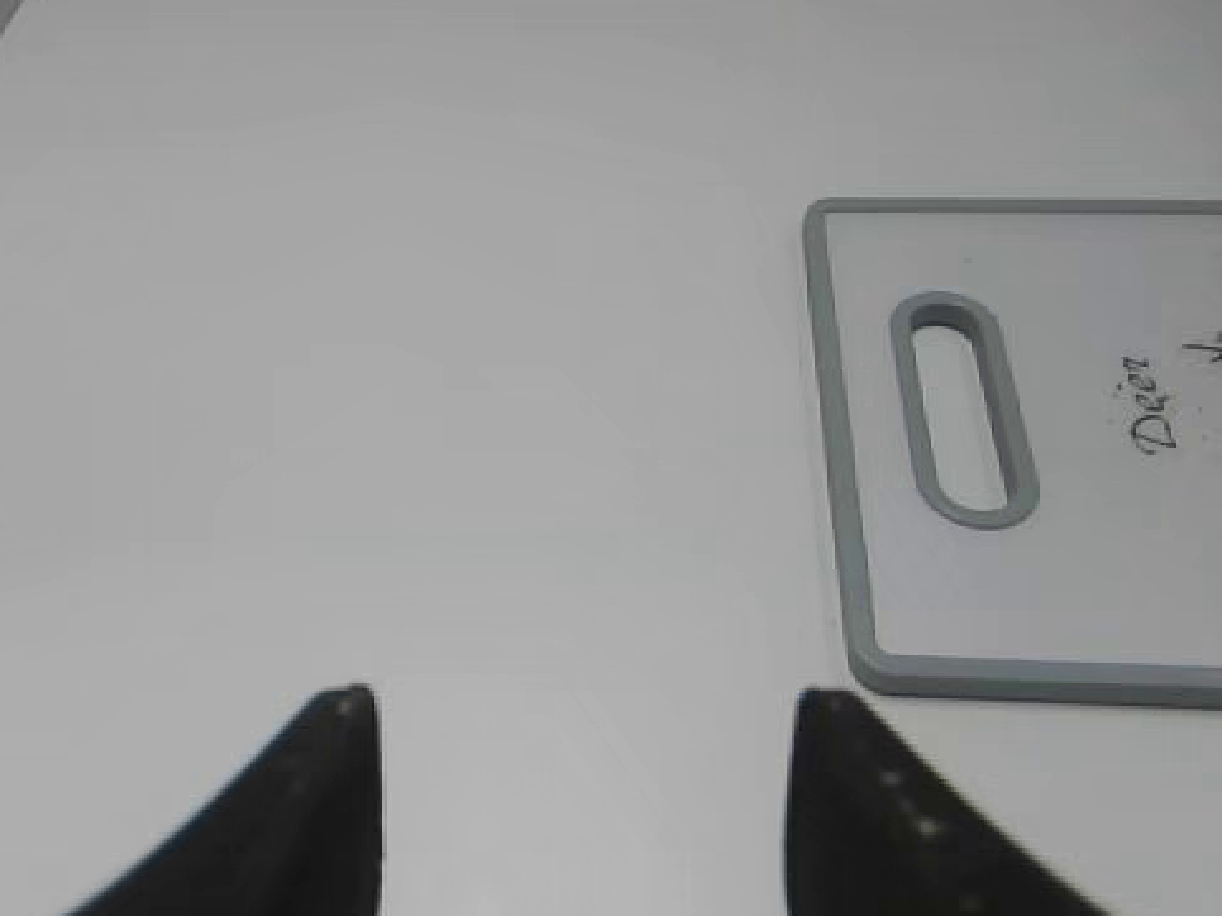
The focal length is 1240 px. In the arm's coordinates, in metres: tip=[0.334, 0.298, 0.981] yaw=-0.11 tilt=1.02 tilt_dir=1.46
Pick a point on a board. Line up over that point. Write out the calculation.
Board: pixel (1086, 669)
Where the gripper would land: below the picture
Error right in the picture ≈ 0.153 m
Error up in the picture ≈ 0.130 m
Picture right, in the arm's axes = (cos(yaw), sin(yaw)) = (cos(-0.11), sin(-0.11)) = (0.994, -0.110)
Picture up, in the arm's axes = (-sin(yaw), cos(yaw)) = (0.110, 0.994)
Move = error right × picture right + error up × picture up = 0.153 × (0.994, -0.110) + 0.130 × (0.110, 0.994) = (0.166, 0.112) m
Target = tip + move = (0.334, 0.298) + (0.166, 0.112) = (0.500, 0.410) m
Distance to move = √(0.166² + 0.112²) = 0.200 m
Lined up before moving (within 0.02 m)? 0.200 ≥ 0.02, so no
